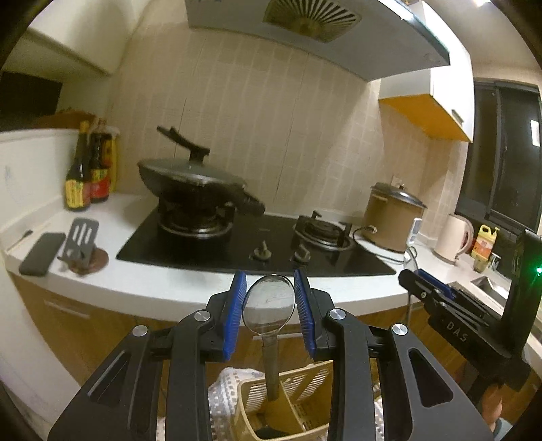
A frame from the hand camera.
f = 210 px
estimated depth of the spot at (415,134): 98 cm.
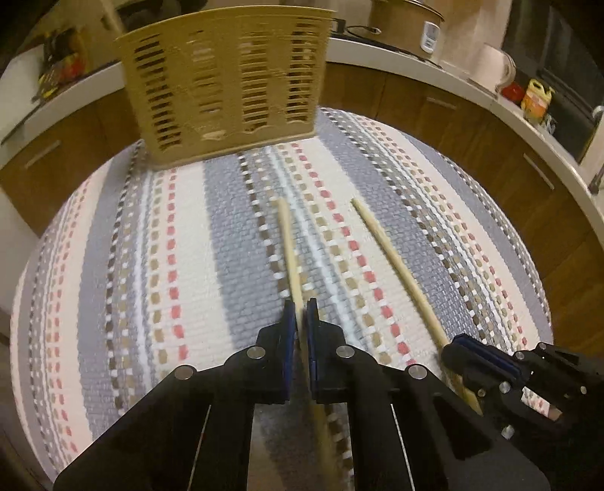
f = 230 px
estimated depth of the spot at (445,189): 21 cm.
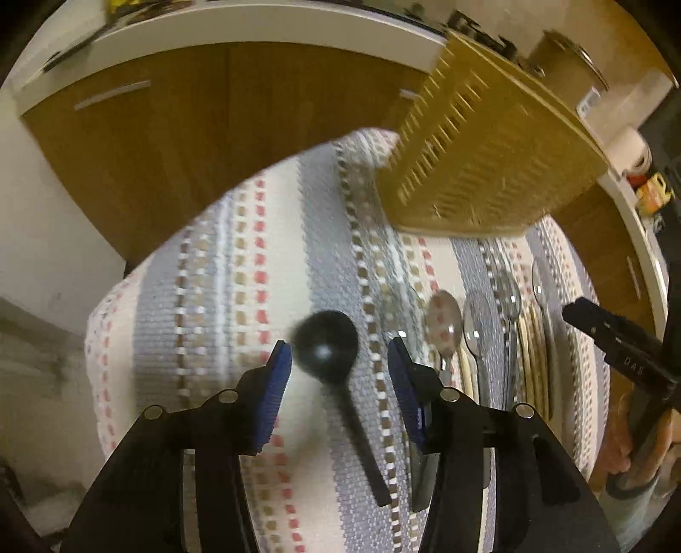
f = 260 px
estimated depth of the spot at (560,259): 26 cm.
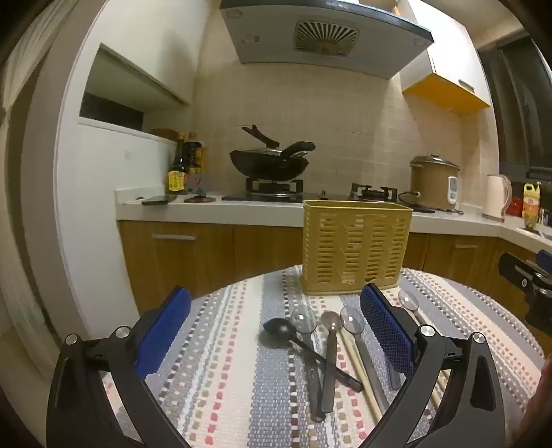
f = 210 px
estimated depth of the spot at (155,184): 77 cm.
